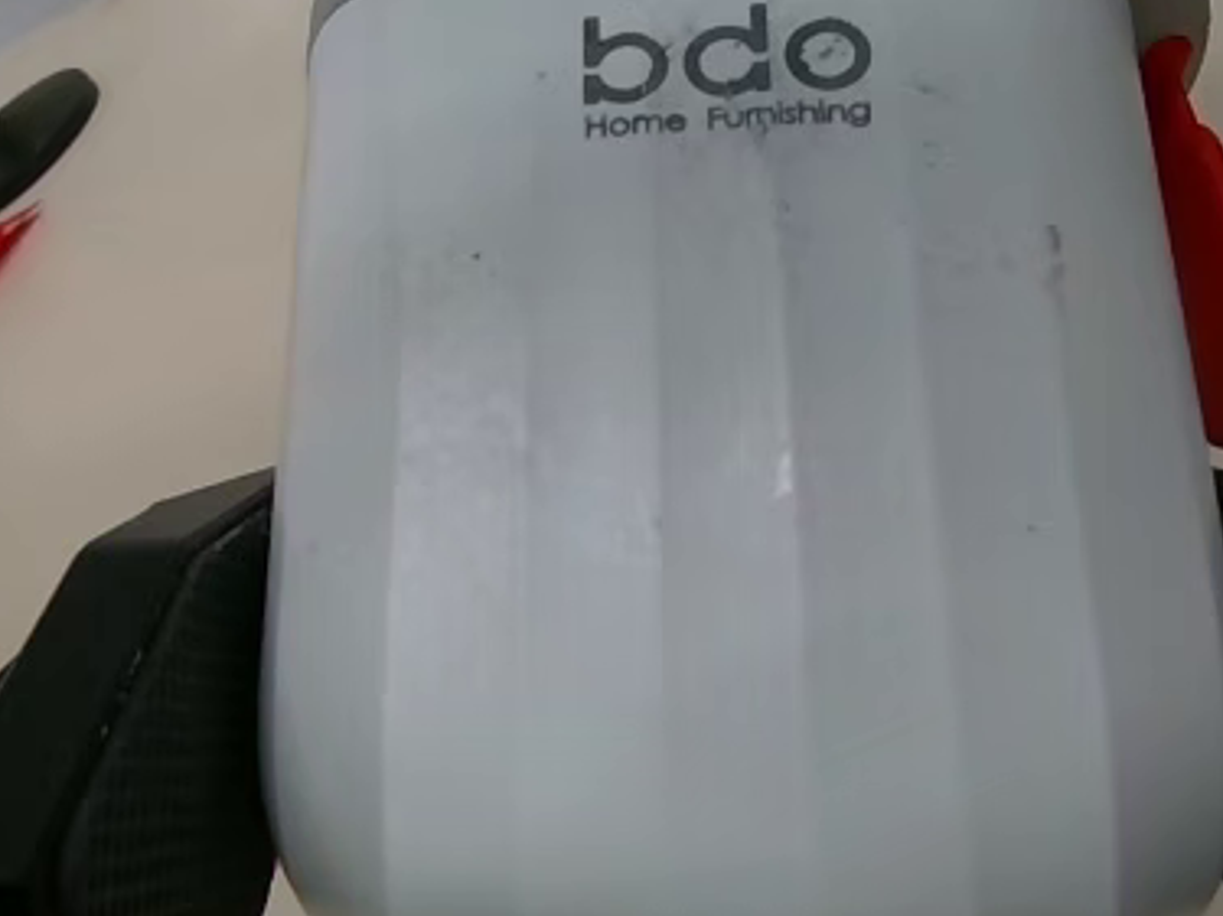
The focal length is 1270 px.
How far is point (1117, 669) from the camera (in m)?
0.070
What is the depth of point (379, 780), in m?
0.072
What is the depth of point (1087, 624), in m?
0.071
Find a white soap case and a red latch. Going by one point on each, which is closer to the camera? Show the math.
White soap case: at (758, 471), depth: about 7.4 cm
Red latch: at (1208, 239), depth: about 9.5 cm
Depths: 7.4 < 9.5
Closer to the camera: white soap case
